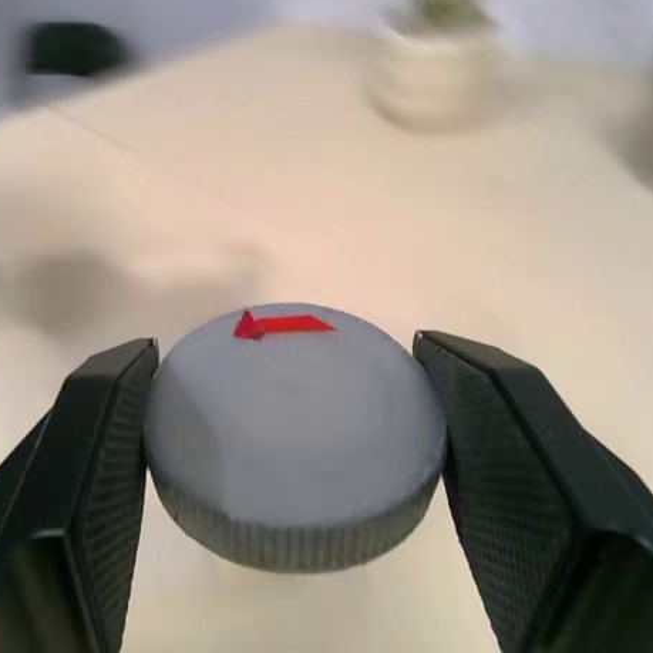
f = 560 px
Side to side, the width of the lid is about 4 cm.
